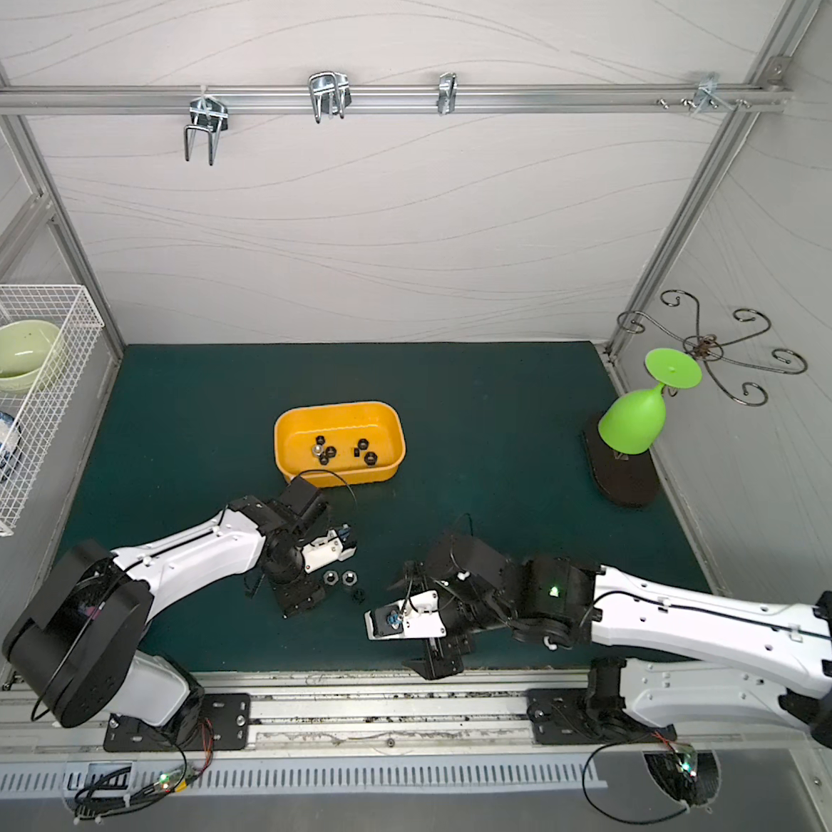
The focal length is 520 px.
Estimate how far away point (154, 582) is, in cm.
47.3
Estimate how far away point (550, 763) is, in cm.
72.4
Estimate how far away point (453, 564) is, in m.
0.54
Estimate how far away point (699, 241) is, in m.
0.98
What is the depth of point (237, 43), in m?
0.78
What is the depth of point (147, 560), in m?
0.49
